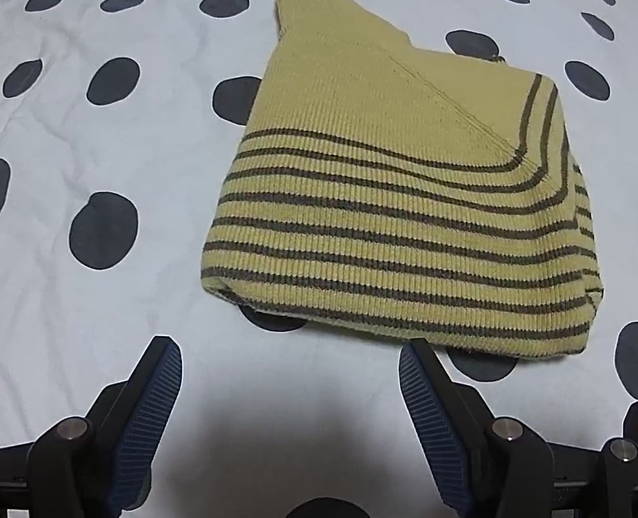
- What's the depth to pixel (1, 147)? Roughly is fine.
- Approx. 32cm.
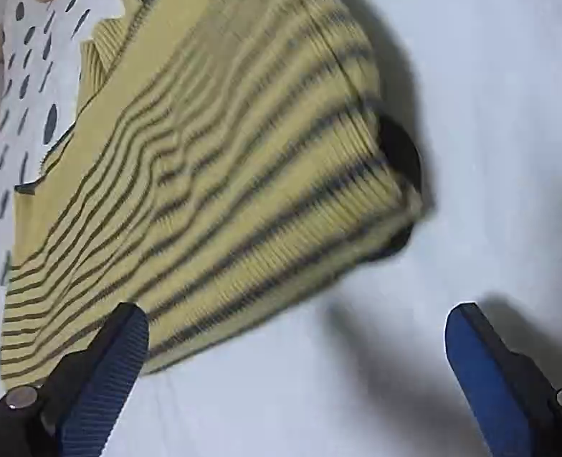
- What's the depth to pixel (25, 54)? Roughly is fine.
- Approx. 100cm.
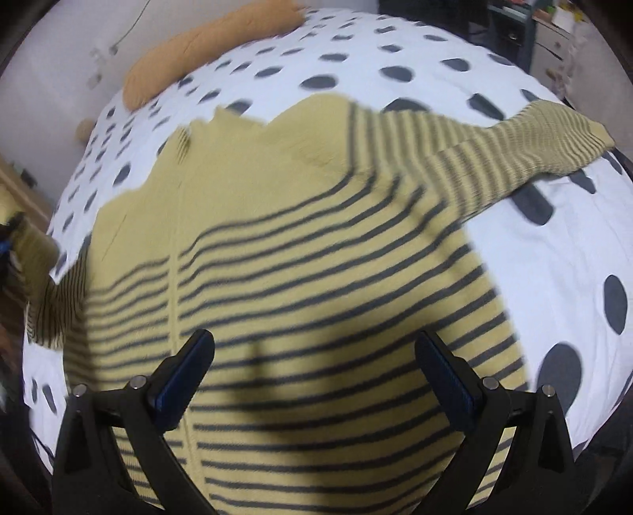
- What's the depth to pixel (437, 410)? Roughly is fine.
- Approx. 12cm.
